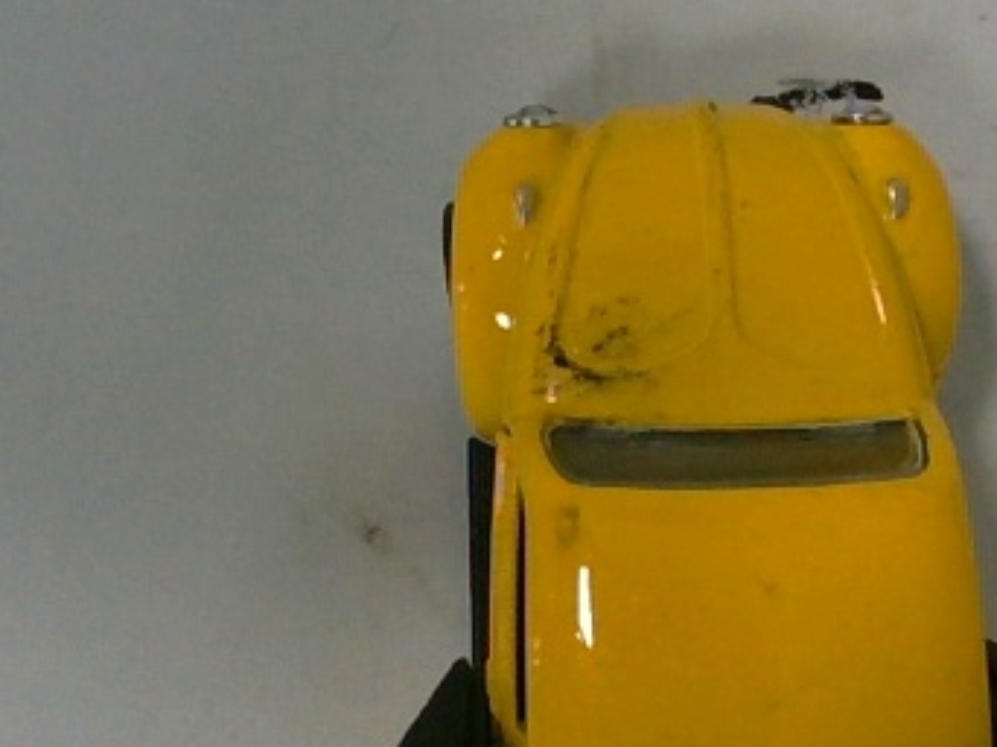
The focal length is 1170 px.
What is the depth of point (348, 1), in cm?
12.5
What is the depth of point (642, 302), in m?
0.090
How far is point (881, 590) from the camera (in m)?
0.083
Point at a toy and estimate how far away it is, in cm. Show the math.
Location: (706, 296)
Edges: (490, 612), (974, 591)
Size in pixels = √((974 − 490)² + (612 − 591)²) = 484 px
Actual size ≈ 3.6 cm
Depth = focal length × actual size ÷ size in pixels = 1170 × 3.6 ÷ 484 = 8.7 cm
